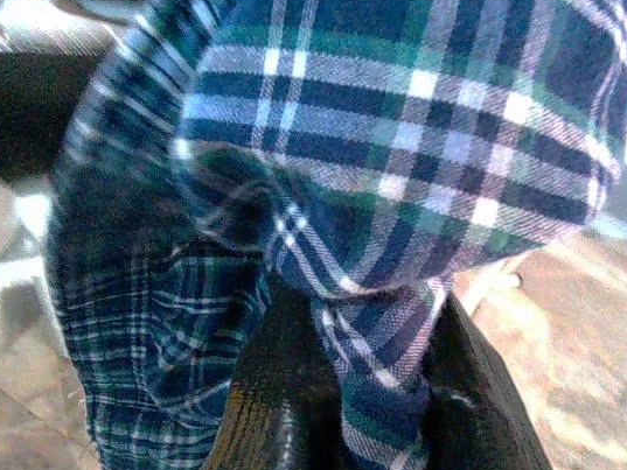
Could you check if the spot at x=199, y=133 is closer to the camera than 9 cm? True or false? True.
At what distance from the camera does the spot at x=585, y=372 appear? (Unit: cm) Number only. 102.5
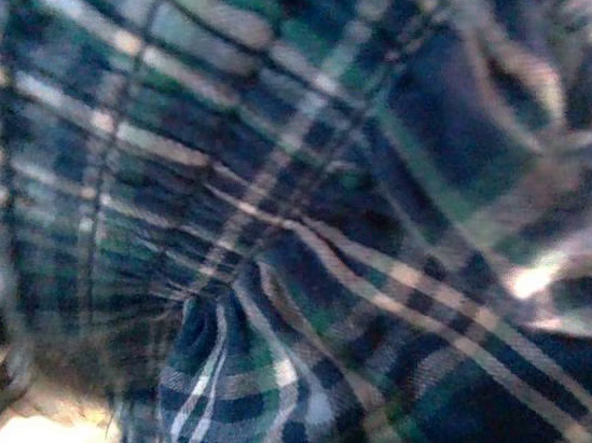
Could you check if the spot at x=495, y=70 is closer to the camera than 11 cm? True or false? True.
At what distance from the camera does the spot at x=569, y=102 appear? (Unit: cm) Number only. 7.9
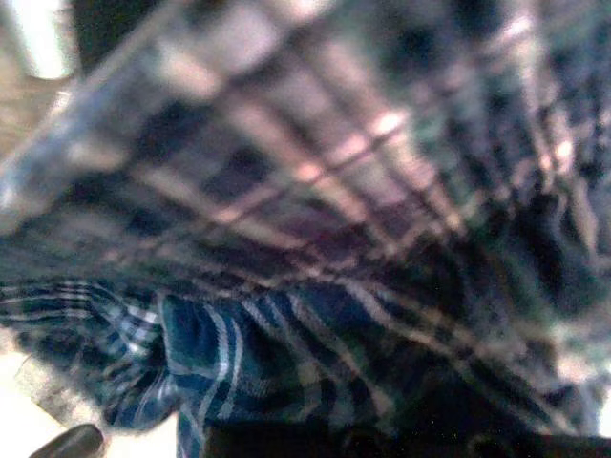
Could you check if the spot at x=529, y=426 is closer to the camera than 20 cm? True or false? True.
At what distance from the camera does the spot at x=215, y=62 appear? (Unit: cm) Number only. 10.8
